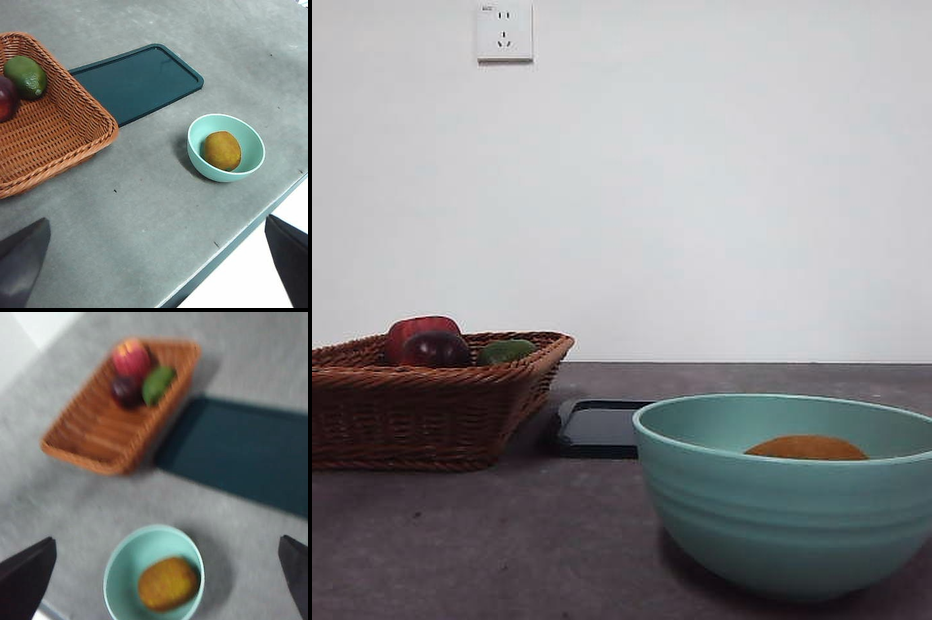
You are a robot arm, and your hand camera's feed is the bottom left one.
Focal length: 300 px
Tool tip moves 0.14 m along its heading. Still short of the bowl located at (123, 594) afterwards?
yes

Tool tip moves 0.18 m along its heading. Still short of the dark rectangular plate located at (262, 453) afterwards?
yes

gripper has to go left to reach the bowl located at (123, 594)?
yes

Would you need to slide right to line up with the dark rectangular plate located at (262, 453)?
yes

